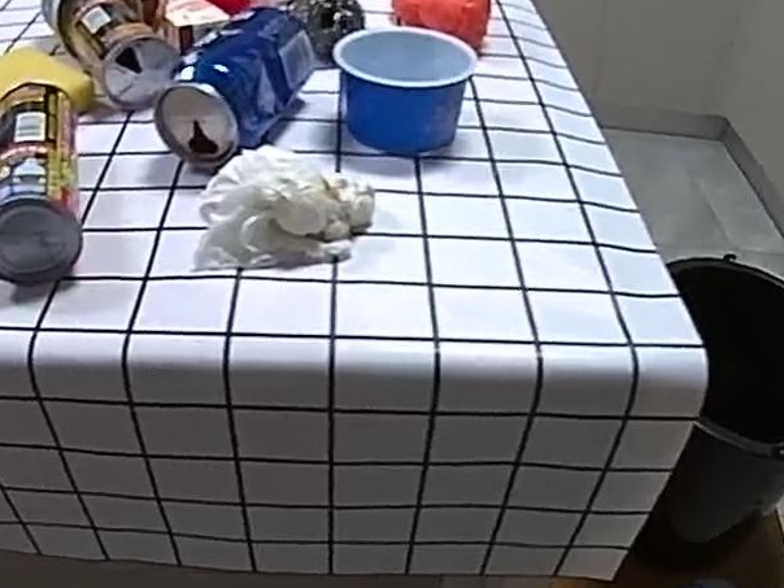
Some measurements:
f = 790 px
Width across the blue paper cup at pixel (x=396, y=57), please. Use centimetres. 7 cm
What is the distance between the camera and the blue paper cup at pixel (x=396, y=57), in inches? 18 in
